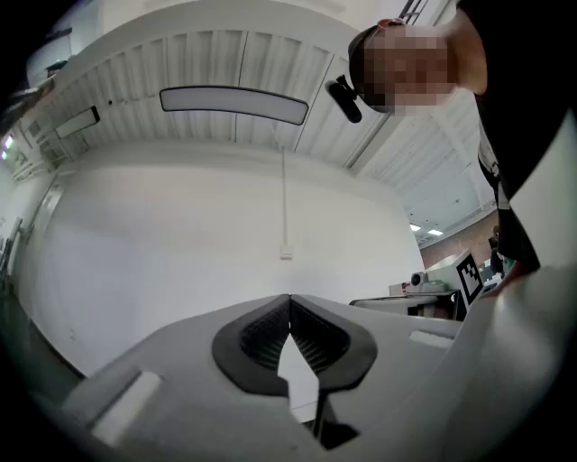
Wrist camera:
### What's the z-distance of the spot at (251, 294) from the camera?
0.82 m.

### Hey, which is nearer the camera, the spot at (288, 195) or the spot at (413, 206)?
The spot at (288, 195).

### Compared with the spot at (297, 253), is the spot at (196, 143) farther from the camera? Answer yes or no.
Yes.

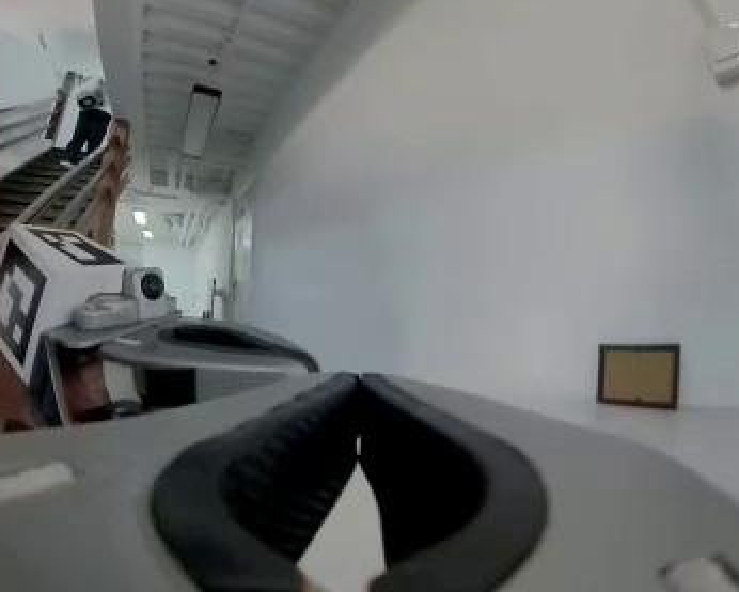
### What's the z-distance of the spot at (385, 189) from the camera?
1.24 m.

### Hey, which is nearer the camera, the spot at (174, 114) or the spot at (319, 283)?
The spot at (319, 283).

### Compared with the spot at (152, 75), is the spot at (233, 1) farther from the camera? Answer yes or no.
No.

